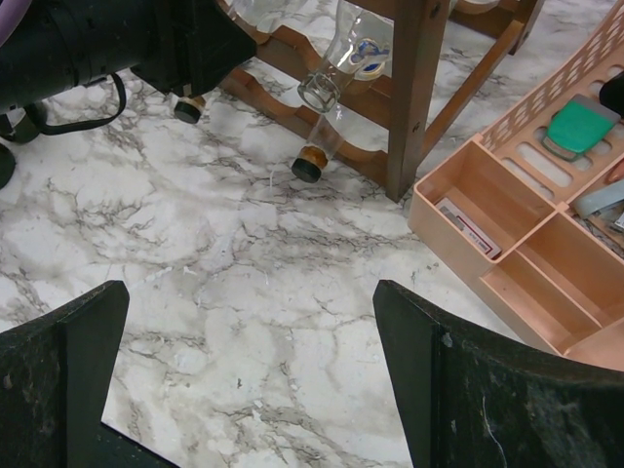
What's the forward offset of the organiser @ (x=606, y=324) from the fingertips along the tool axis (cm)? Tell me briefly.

The approach depth from the fingertips to the organiser @ (x=606, y=324) is about 6.2 centimeters.

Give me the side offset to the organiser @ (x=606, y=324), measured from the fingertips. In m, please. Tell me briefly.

Taken left-right from the claw, the organiser @ (x=606, y=324) is located 0.249 meters right.

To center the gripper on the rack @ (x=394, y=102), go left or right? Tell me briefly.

Relative to the gripper, the rack @ (x=394, y=102) is on the right.

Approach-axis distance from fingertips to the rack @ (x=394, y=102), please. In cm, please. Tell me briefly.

The approach-axis offset between the TCP and the rack @ (x=394, y=102) is 16.3 centimeters.

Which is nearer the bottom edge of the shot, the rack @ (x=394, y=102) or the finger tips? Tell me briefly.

The finger tips are nearer the bottom of the shot than the rack @ (x=394, y=102).

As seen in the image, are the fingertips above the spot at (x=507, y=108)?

No.

